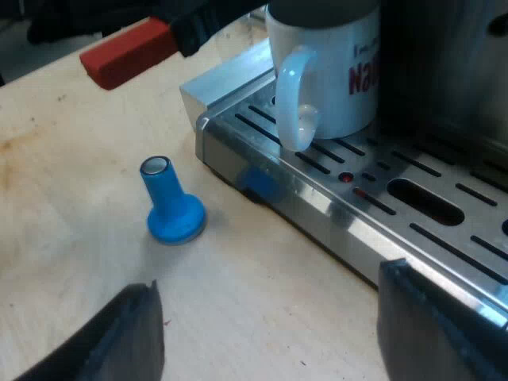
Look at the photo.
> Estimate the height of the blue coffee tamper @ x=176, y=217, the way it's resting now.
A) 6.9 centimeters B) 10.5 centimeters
A
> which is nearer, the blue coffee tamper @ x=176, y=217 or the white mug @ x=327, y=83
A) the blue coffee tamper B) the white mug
B
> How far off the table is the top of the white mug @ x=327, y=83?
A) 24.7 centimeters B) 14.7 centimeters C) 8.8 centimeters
B
